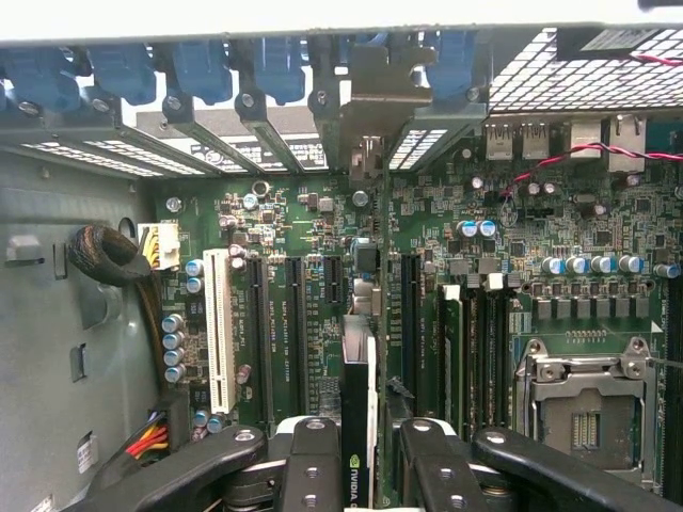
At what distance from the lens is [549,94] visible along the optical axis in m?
0.162

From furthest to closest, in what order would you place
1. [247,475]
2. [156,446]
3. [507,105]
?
[156,446] → [507,105] → [247,475]

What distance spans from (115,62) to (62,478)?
155mm

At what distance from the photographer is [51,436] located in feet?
0.510

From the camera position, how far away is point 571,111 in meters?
0.184

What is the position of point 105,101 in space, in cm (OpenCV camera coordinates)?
(-6.5, -4.4, 11.4)

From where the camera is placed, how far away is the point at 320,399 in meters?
0.231

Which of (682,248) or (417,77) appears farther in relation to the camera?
(682,248)

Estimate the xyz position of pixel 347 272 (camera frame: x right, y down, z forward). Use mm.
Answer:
(4, 6, 226)

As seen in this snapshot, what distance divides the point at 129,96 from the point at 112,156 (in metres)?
0.055

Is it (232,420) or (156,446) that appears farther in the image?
(232,420)

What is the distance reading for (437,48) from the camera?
0.323 feet

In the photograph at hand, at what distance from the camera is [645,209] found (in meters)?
0.221

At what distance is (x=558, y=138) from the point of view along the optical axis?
0.205m

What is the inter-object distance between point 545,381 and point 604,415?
0.039m

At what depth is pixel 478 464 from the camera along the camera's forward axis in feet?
0.306

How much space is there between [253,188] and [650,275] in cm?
21.8
